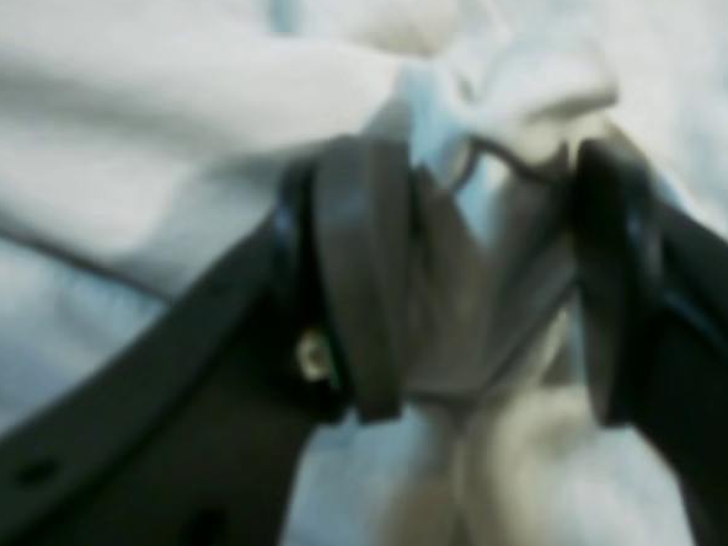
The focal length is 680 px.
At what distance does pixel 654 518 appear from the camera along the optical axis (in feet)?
0.379

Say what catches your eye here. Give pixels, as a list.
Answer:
- t-shirt [512,105]

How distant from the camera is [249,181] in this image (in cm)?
11.9

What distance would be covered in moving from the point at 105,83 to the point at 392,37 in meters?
0.048

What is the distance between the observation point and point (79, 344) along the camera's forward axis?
0.126 meters

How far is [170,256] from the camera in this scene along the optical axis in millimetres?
121

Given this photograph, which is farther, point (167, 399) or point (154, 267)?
point (154, 267)

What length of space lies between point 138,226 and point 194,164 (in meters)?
0.014

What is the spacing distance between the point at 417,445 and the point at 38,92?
86mm

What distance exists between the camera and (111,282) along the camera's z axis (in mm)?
125

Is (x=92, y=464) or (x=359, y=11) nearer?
(x=92, y=464)

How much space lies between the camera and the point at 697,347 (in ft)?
0.242

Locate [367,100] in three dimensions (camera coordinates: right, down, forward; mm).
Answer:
(1, -29, 114)

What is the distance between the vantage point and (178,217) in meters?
0.121

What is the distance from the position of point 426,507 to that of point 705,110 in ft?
0.279

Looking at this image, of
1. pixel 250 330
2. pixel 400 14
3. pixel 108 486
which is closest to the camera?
pixel 108 486

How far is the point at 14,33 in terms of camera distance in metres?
0.121

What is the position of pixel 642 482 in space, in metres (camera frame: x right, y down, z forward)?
(0.050, 0.038, 0.116)
